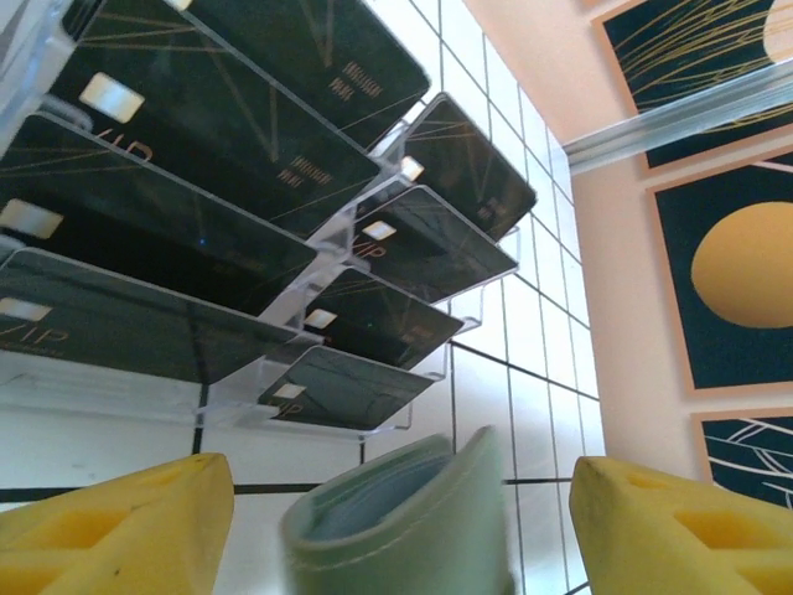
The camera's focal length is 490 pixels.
> Going 160 millimetres along the direction the fingers point: short of the credit cards @ (187, 163) still?
A: No
B: Yes
A
> How do I reposition the tool tip sideways and up or down so it's aimed at the credit cards @ (187, 163)?
A: left 59 millimetres, down 46 millimetres
B: right 59 millimetres, up 46 millimetres
C: right 59 millimetres, down 46 millimetres
D: left 59 millimetres, up 46 millimetres
D
> Give the fingertip-relative position of the card holder @ (409, 527), gripper frame. In millimetres, please. No need to be exact.
Right 2 millimetres, down 13 millimetres, back 1 millimetre
